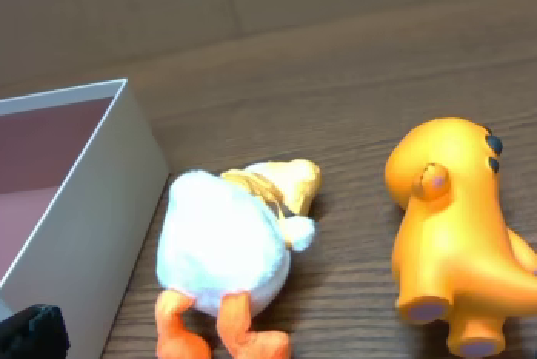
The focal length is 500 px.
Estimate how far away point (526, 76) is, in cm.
42.2
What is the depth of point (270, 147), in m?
0.419
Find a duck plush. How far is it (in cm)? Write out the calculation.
Location: (236, 222)
Opposite edges: (157, 260), (287, 275)
Size in pixels = √((287 - 157)² + (275 - 260)²) = 131 px
Physical size ≈ 7.0 cm
Depth = focal length × physical size / size in pixels = 500 × 7.0 / 131 = 26.7 cm
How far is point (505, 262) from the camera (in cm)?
21.5
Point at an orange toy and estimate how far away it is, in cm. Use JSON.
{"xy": [470, 270], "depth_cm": 21.7}
